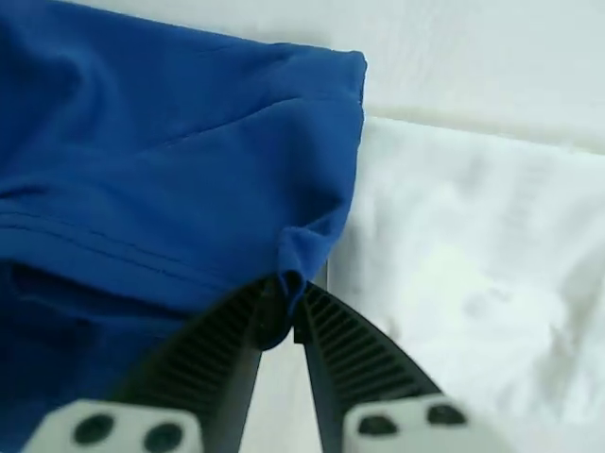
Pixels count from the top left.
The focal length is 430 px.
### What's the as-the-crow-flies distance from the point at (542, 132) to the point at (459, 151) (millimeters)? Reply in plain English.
Around 56 mm.

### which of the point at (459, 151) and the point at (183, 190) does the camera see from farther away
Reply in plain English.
That would be the point at (459, 151).

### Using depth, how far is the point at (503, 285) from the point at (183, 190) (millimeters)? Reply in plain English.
Straight line: 159 mm.

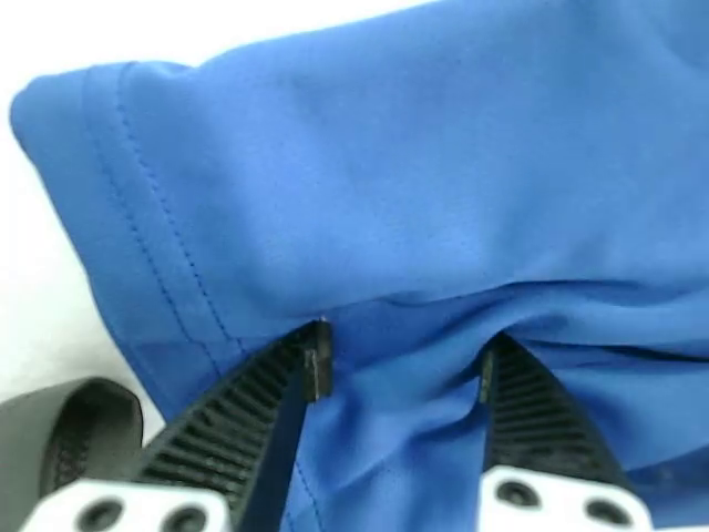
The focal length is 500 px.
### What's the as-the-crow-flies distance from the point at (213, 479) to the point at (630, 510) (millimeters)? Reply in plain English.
Around 62 mm.

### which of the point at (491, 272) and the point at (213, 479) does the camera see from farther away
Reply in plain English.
That would be the point at (491, 272).

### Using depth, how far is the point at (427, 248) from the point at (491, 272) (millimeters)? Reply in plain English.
Straight line: 15 mm.

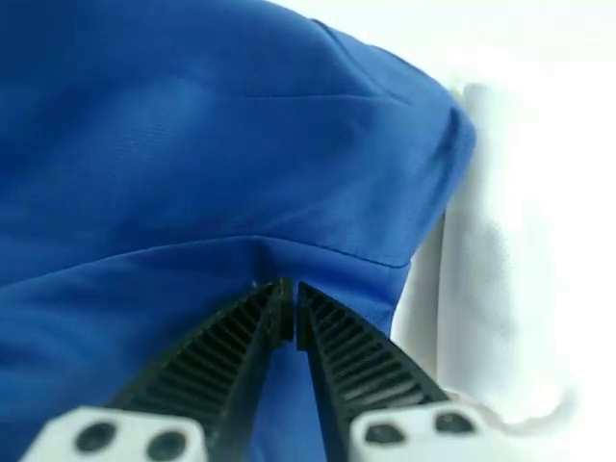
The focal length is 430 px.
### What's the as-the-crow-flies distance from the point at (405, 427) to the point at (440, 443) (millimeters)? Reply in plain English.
Around 6 mm.

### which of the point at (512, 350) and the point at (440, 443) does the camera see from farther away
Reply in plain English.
That would be the point at (512, 350).

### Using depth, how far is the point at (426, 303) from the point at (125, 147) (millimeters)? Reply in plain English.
Straight line: 110 mm.

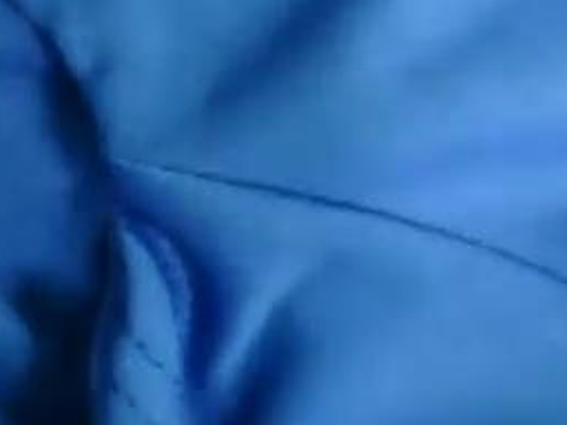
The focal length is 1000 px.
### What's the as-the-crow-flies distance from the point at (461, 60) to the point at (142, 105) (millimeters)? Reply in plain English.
Around 35 mm.

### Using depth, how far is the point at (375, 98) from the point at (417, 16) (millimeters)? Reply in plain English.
Straight line: 9 mm.

